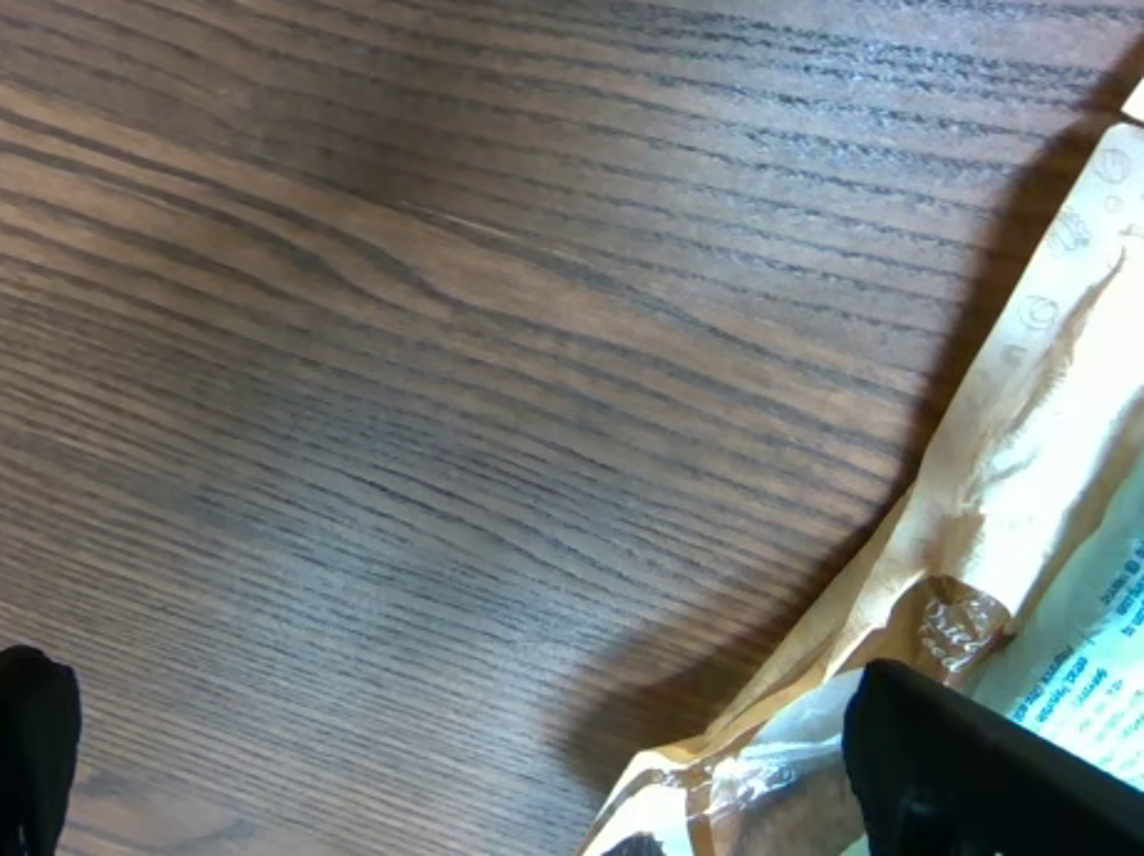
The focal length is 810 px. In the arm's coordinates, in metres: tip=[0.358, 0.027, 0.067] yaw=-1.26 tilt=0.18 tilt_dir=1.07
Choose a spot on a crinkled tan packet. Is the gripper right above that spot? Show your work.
Crinkled tan packet: pixel (1120, 331)
Spot straight below the gripper: (494, 462)
Gap right in the image ~ 0.107 m
Gap up in the image ~ 0.033 m
Image right, in the arm's axes = (cos(yaw), sin(yaw)) = (cos(-1.26), sin(-1.26)) = (0.306, -0.952)
Image up, in the arm's axes = (-sin(yaw), cos(yaw)) = (0.952, 0.306)
Move = gap right * image right + gap up * image up = 0.107 * (0.306, -0.952) + 0.033 * (0.952, 0.306) = (0.064, -0.092) m
Target = tip + move = (0.358, 0.027) + (0.064, -0.092) = (0.422, -0.065) m
Distance to move = sqrt(0.064**2 + (-0.092)**2) = 0.112 m
Lined up (within 0.02 m)? 0.112 >= 0.02, so no
